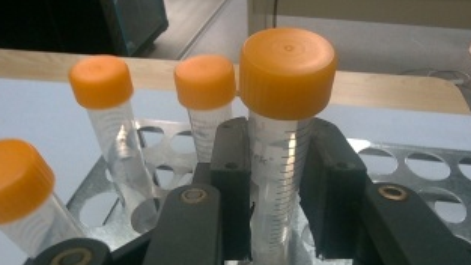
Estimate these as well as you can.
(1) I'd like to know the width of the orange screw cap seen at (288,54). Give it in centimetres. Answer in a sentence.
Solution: The true width of the orange screw cap seen at (288,54) is 1.8 cm.
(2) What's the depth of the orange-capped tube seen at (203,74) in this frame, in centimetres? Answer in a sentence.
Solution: The orange-capped tube seen at (203,74) appears at a camera distance of 11.1 cm.
